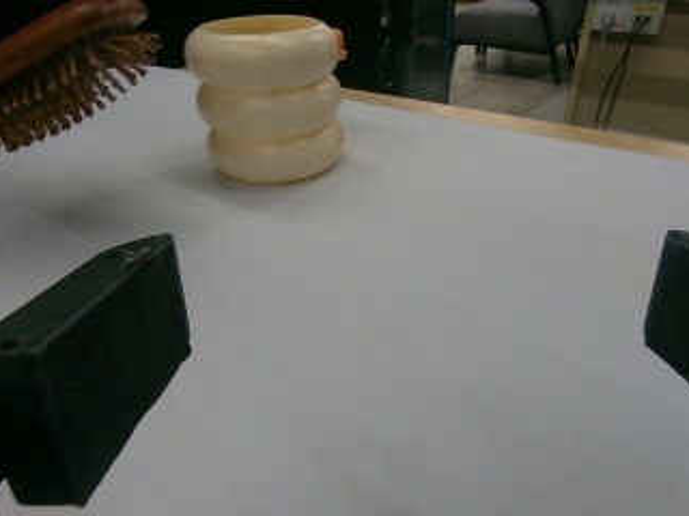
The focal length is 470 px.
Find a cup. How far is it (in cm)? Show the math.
Location: (268, 97)
Opposite edges: (197, 99), (341, 99)
Size in pixels = 341 - 197 = 144 px
Real size ≈ 9.8 cm
Distance = focal length · real size / size in pixels = 470 · 9.8 / 144 = 32.0 cm
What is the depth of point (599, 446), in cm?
16.4
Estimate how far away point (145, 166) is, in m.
0.367
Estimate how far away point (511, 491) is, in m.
0.152
